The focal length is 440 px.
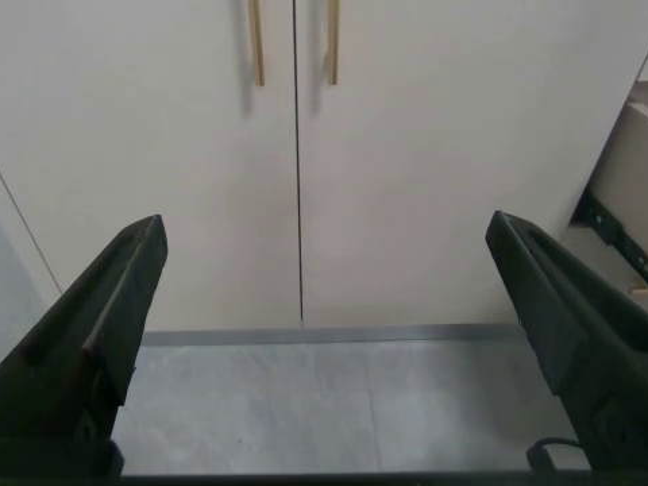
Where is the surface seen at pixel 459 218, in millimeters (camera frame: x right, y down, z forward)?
(199, -36, 664)

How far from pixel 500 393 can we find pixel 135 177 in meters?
0.733

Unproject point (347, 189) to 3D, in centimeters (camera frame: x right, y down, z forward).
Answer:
(3.2, -7.3, 61.9)

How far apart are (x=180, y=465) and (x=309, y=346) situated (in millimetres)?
319

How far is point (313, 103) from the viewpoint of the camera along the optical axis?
0.538 m

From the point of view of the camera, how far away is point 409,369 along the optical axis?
0.863 meters

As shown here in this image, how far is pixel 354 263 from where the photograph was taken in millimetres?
711

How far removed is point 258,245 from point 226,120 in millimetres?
203

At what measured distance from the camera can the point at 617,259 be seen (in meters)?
0.728

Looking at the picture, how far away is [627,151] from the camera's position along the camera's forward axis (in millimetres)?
586

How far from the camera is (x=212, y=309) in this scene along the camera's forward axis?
0.754 m

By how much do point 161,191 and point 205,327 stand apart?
28.7cm

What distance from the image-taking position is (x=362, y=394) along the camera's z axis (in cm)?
81.7

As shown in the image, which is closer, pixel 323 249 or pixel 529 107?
pixel 529 107

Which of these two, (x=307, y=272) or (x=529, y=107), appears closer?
(x=529, y=107)

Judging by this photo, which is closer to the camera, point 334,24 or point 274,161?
point 334,24

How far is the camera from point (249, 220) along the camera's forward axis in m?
0.642

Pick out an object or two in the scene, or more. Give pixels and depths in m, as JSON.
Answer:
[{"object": "cabinet doors", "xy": [299, 161], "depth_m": 0.587}]
